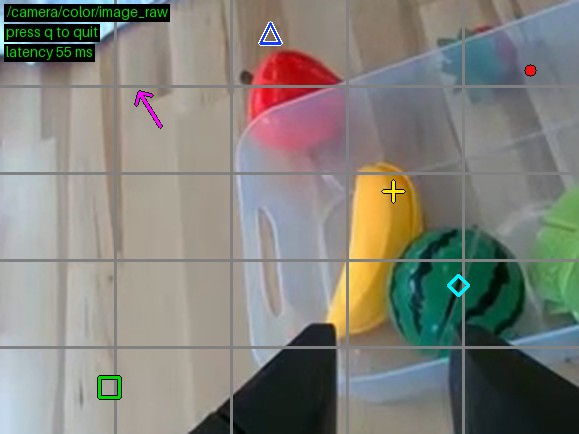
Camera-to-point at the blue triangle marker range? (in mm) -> 493 mm
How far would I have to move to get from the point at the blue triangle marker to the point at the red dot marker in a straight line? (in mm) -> 189 mm
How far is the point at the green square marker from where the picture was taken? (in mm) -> 416 mm
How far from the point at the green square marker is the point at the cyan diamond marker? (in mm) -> 223 mm
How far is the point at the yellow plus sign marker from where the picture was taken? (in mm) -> 348 mm
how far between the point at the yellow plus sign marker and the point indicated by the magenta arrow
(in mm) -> 248 mm
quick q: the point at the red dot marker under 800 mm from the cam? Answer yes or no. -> yes
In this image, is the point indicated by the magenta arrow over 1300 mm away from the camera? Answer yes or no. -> no
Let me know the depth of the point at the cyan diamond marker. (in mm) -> 304 mm
